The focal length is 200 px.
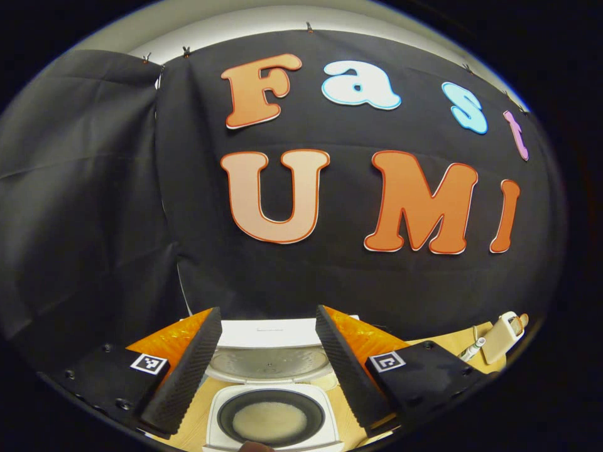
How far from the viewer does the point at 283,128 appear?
51.0 centimetres

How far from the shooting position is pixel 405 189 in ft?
1.576

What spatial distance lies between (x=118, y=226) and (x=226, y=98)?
1.962ft

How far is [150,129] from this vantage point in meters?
0.529

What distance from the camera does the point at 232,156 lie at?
56.4 cm

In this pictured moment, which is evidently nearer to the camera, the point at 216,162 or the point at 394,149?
the point at 394,149

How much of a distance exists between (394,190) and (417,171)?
0.310 feet

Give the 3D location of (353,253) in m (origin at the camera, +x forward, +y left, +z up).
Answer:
(0.561, -0.151, -0.087)

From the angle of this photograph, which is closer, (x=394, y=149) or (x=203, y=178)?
(x=394, y=149)

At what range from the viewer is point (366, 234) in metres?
0.538

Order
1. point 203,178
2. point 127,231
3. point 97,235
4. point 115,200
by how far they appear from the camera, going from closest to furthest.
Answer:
point 97,235 < point 115,200 < point 127,231 < point 203,178

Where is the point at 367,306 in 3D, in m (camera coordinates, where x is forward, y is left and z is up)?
(0.599, -0.229, -0.299)

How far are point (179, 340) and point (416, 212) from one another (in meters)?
0.574

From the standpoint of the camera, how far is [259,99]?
1.637 feet

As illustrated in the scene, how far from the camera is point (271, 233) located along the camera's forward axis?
602mm

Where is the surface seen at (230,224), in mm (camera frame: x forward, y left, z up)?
(650, 241, 7)

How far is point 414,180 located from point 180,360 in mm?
585

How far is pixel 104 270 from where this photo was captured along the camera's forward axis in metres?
0.359

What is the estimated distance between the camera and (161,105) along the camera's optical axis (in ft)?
1.747

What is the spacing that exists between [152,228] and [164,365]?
720 mm

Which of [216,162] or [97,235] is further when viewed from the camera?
[216,162]

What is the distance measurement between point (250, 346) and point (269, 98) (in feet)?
2.201

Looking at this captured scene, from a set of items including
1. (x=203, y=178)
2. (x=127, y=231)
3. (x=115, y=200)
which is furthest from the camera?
(x=203, y=178)
